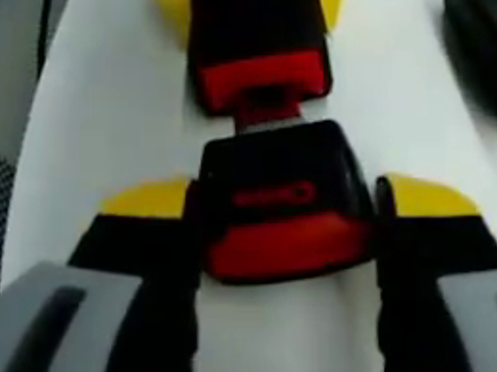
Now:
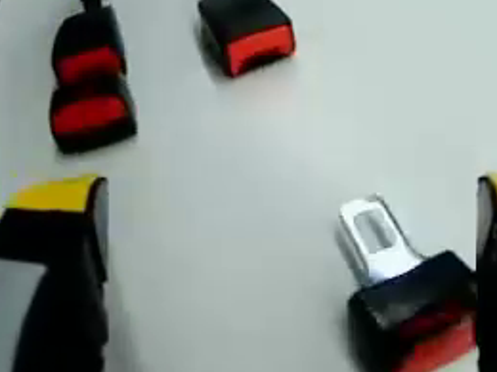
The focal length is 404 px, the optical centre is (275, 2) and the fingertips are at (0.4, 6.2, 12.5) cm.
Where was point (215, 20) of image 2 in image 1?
[496, 24]
